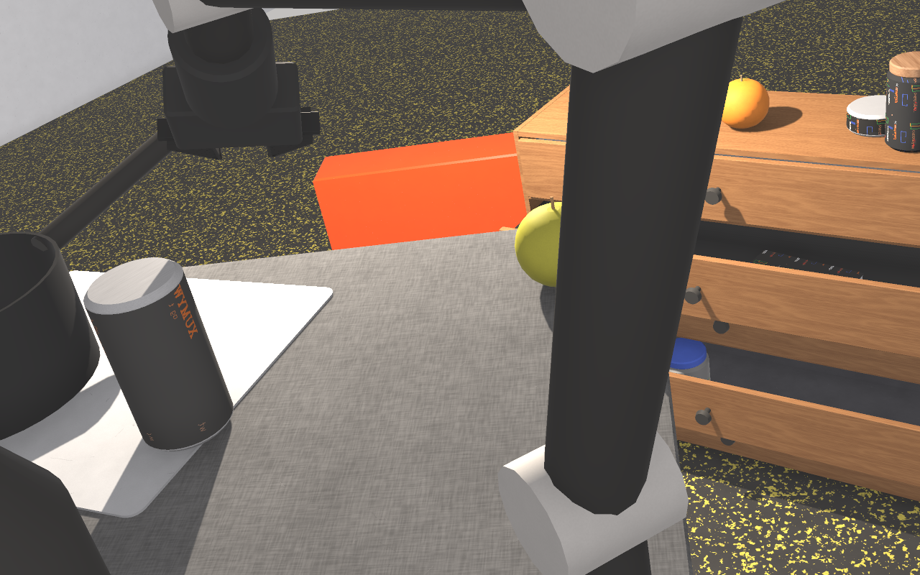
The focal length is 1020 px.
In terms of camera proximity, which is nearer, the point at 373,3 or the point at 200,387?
the point at 373,3

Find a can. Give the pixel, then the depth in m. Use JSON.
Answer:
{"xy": [159, 353], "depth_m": 0.661}

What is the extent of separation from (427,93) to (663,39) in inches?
148.33

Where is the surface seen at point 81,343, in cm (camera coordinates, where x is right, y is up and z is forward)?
(-29.7, -4.4, 80.0)

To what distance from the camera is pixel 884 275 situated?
5.430 ft

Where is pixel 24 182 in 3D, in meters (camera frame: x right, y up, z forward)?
(-1.661, 0.399, 3.889)

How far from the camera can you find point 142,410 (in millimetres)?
685

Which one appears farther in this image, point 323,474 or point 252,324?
point 252,324

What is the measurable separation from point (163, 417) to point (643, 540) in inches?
15.39

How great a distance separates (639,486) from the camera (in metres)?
0.385

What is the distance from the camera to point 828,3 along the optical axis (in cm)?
395.6

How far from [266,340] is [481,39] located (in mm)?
3728

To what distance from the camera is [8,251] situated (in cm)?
85.3

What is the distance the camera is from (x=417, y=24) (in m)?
4.741

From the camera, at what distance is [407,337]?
2.554ft

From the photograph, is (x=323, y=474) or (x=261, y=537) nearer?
(x=261, y=537)

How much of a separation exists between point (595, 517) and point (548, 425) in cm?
4.4

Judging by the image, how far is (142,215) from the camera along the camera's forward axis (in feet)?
11.186
